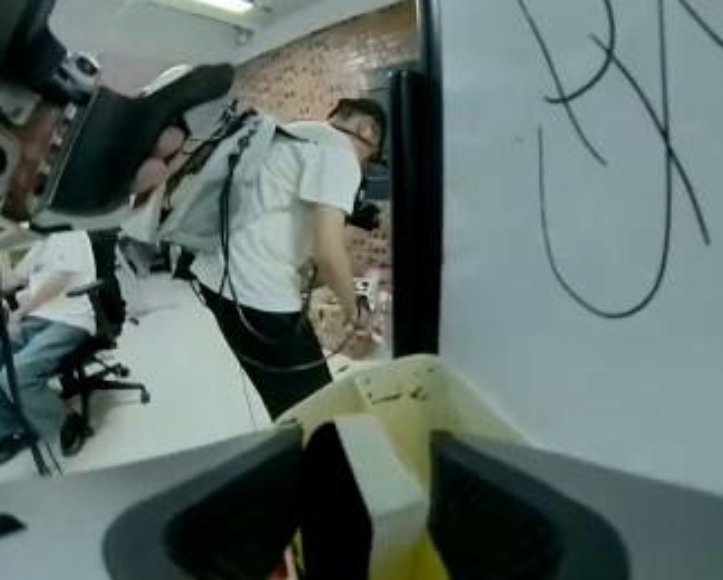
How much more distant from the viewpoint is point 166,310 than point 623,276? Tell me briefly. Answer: About 295 cm.
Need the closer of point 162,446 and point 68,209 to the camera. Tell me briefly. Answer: Looks like point 68,209.
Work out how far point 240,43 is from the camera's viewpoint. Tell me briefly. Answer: 304 cm.
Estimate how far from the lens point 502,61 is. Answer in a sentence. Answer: Its depth is about 11 cm.
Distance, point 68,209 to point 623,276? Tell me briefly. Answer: About 27 cm apart.
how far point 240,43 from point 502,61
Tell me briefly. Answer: roughly 416 cm
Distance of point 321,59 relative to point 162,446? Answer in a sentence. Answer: My estimate is 308 cm.
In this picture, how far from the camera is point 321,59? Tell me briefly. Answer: About 255 cm from the camera.
